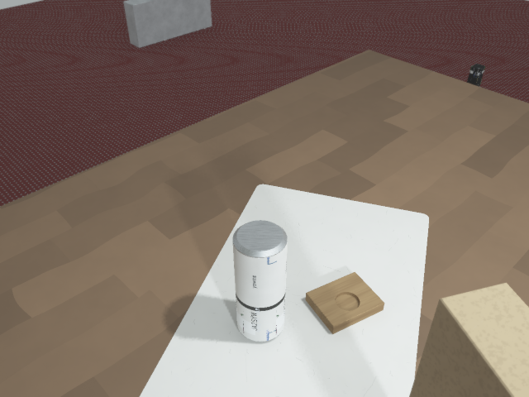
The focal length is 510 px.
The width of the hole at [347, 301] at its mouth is 0.03 metres.
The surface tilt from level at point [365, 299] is 0°.
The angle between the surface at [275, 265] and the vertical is 0°.
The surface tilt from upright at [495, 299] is 90°.
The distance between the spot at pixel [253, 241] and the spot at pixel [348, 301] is 0.17 metres.
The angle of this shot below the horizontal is 38°.
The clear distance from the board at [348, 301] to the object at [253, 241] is 0.04 metres.
